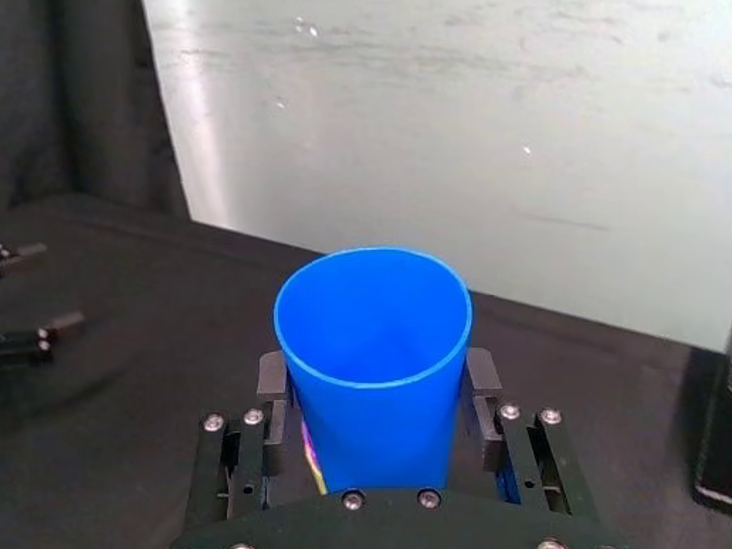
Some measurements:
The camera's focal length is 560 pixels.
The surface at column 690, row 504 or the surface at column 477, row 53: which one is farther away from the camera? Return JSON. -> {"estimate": "surface at column 477, row 53"}
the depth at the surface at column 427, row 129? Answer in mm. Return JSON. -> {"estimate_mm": 764}
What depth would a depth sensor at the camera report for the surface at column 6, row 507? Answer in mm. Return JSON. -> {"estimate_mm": 350}
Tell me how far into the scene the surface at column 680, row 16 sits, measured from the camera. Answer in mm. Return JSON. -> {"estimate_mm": 550}
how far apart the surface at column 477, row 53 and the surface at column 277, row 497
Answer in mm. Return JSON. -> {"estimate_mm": 556}
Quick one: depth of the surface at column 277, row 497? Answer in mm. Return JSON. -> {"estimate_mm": 348}
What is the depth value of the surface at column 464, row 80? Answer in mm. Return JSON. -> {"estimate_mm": 700}
